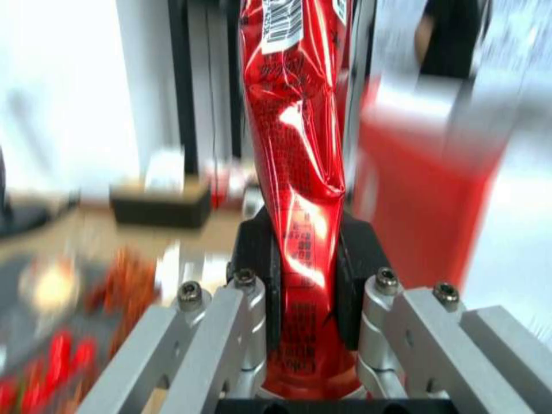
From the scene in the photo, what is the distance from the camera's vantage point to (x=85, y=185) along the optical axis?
802mm

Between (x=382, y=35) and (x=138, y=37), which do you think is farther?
(x=382, y=35)

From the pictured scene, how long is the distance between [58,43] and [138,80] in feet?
0.67

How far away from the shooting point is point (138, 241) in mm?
674

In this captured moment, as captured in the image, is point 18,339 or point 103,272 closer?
point 18,339

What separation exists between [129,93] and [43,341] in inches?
19.48

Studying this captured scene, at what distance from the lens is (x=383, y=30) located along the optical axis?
2.10 m

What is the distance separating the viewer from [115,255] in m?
0.63

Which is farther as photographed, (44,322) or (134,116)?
(134,116)

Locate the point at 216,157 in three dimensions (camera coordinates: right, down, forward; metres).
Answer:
(-0.264, -0.164, 1.220)

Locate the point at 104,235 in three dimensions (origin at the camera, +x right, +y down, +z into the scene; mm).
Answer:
(-429, 51, 690)

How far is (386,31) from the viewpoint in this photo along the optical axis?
209.4 cm

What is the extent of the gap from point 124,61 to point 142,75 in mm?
69

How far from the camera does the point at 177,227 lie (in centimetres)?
70.7

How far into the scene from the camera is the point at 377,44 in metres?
2.13

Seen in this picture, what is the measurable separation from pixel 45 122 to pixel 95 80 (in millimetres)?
216

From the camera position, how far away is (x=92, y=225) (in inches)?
28.70
